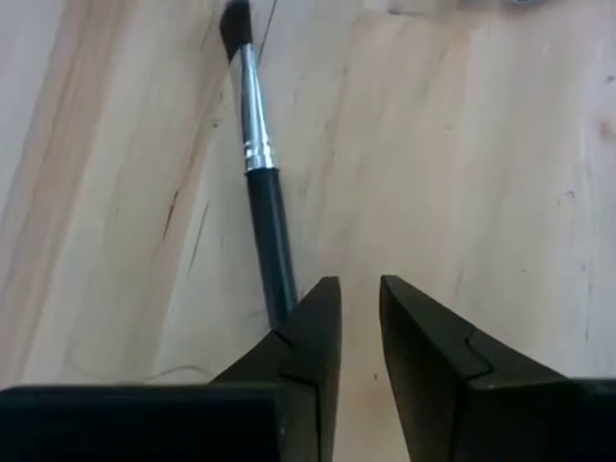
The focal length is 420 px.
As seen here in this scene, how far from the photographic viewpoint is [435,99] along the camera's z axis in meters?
0.152

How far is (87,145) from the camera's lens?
159 mm

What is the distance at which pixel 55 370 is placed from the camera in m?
0.144

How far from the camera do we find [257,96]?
155 millimetres

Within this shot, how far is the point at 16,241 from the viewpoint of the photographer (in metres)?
0.154

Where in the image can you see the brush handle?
(268,225)

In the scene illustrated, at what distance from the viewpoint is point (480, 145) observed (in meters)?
0.148

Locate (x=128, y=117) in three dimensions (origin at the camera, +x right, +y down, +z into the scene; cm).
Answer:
(-6.7, -4.3, 16.0)

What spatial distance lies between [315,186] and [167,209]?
5.3 cm

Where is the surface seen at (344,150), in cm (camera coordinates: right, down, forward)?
(1.3, -2.9, 15.1)

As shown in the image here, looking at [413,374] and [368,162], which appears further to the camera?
[368,162]

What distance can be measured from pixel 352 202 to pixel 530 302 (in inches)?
2.71

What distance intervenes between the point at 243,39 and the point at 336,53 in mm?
36

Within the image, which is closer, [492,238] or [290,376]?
[290,376]

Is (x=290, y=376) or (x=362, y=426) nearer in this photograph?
(x=290, y=376)

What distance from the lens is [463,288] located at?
0.457ft

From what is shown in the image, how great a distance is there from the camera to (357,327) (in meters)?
0.139

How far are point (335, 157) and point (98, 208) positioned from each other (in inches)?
3.45
